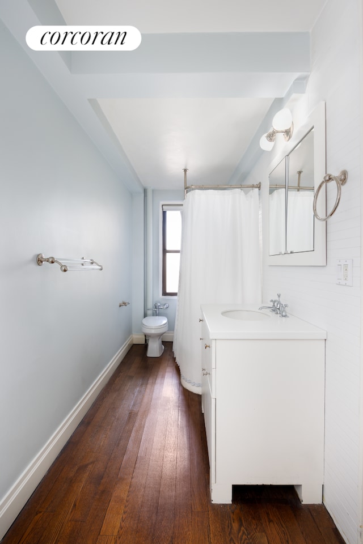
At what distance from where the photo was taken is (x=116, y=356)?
3068 millimetres

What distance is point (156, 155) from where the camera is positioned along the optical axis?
114 inches

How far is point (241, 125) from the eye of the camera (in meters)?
2.29

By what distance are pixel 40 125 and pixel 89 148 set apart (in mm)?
790

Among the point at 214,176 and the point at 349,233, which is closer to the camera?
the point at 349,233

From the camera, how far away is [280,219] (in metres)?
1.93

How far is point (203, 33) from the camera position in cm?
149

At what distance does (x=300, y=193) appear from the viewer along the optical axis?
5.22 ft

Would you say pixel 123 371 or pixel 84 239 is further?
pixel 123 371

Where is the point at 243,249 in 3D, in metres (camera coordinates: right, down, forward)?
(0.56, -0.21, 2.49)

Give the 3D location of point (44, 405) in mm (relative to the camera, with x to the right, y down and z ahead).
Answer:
(-761, 743, 1525)

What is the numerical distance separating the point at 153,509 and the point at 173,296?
9.77 feet

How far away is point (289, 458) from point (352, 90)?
5.33 ft

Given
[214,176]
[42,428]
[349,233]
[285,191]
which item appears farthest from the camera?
[214,176]

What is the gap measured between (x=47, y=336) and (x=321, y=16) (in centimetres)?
219

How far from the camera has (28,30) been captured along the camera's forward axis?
1.15 meters

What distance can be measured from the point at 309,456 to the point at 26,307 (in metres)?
1.54

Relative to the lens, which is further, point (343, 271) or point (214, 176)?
point (214, 176)

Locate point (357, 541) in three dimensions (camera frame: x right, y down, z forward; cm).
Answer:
(67, 102, 104)

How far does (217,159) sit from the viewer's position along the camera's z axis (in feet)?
9.87

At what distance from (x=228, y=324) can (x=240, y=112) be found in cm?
166

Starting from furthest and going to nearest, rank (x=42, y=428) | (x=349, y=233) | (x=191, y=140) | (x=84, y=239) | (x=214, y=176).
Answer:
(x=214, y=176) → (x=191, y=140) → (x=84, y=239) → (x=42, y=428) → (x=349, y=233)

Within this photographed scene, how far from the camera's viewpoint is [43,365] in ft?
5.01
